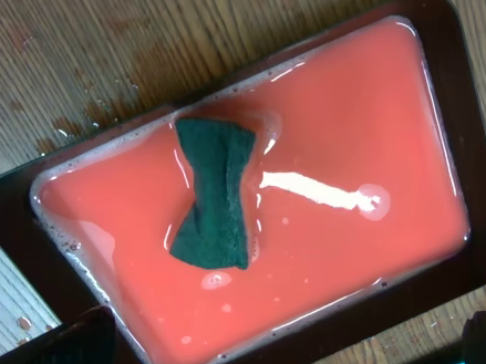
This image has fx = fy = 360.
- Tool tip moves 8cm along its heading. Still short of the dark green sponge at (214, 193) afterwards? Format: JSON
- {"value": true}
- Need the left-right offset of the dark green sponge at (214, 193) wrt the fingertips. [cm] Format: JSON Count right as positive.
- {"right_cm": -4.4}
